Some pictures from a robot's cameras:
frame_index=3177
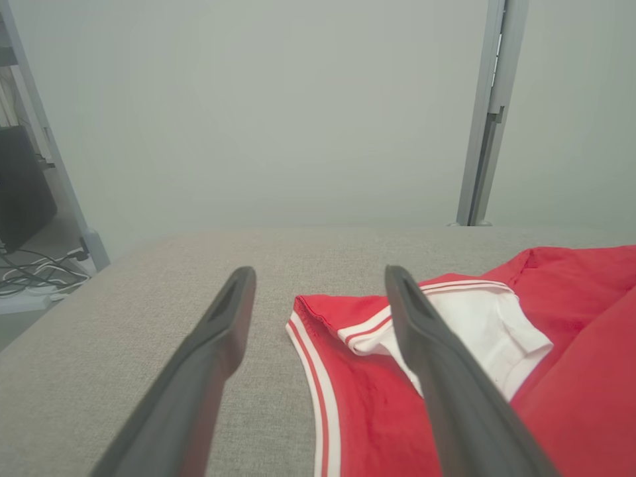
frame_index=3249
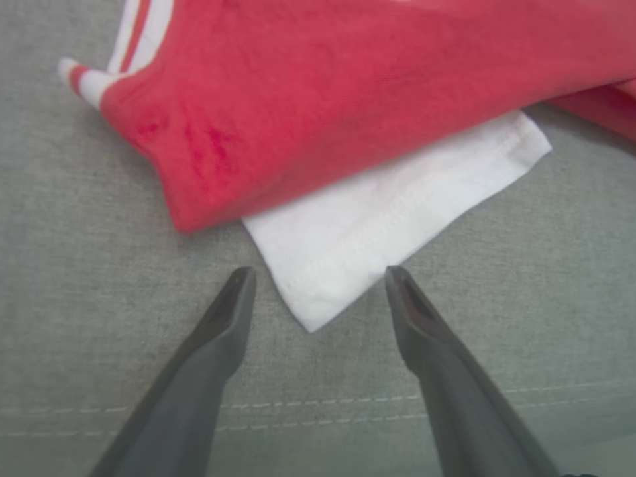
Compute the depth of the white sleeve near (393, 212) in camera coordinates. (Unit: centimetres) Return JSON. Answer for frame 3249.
{"result_cm": 11}
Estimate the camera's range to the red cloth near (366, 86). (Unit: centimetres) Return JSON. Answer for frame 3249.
{"result_cm": 10}
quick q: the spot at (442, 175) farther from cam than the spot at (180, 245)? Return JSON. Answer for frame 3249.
{"result": true}
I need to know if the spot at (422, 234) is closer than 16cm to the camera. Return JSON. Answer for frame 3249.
{"result": true}
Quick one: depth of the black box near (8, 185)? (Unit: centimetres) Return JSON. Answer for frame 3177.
{"result_cm": 144}
